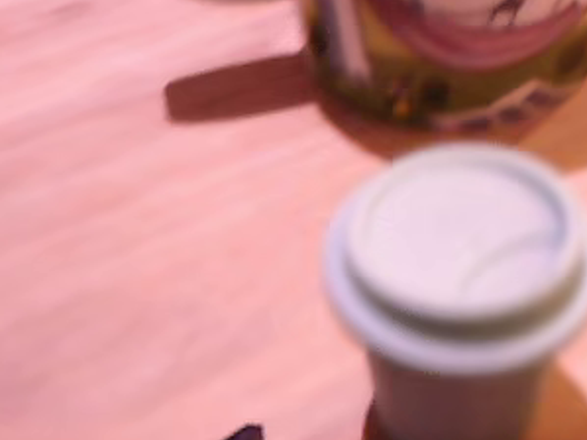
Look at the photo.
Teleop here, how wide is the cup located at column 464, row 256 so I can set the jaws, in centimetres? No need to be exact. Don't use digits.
three centimetres

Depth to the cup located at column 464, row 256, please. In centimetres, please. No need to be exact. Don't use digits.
eleven centimetres

